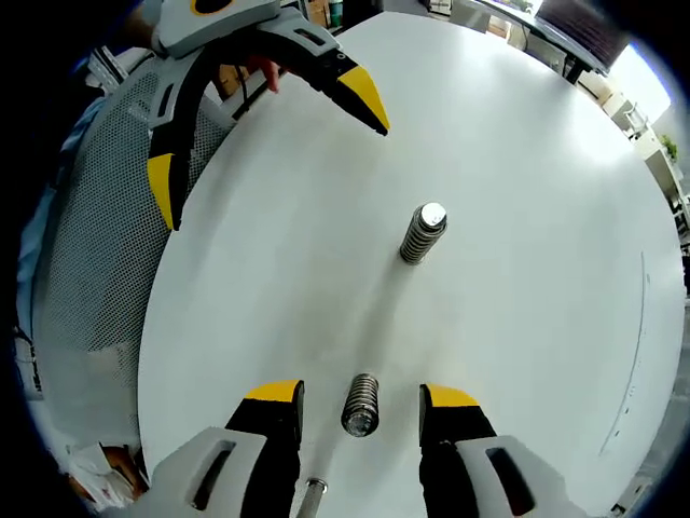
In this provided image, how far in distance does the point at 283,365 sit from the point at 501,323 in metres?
0.15

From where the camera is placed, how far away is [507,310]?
13.5cm

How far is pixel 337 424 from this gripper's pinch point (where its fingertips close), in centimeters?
4.2

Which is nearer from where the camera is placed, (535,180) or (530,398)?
(530,398)

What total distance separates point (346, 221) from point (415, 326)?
0.273 feet

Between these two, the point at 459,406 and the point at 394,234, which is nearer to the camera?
the point at 459,406

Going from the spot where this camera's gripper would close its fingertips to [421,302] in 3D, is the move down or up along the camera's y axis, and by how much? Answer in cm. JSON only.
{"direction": "up", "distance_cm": 4.4}

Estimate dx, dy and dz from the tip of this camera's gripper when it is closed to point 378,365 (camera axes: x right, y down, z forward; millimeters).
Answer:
(11, -5, 11)

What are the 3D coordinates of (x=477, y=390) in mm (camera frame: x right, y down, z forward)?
(84, 79, 127)

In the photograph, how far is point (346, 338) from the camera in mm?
141

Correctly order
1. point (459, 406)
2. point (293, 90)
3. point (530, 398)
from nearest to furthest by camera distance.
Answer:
1. point (459, 406)
2. point (530, 398)
3. point (293, 90)

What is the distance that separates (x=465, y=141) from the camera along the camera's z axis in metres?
0.16

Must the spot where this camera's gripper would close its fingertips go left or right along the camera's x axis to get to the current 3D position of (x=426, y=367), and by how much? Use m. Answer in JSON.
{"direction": "right", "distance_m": 0.041}

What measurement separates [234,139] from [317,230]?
0.15 m

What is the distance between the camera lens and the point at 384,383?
0.13m

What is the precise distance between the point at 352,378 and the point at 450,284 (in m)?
0.09

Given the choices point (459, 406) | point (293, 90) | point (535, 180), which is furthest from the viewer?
point (293, 90)

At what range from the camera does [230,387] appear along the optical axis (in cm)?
13.9

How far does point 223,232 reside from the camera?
0.16 m

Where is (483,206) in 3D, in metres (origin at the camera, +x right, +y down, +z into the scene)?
(0.098, -0.052, 0.150)

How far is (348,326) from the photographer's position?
0.14 m

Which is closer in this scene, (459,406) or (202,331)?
(459,406)

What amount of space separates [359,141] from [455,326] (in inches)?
6.27

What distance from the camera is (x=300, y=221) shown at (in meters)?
0.16

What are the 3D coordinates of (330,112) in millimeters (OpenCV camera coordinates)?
(-24, -153, 176)

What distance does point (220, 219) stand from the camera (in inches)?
6.43

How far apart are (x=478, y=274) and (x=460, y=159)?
0.10m
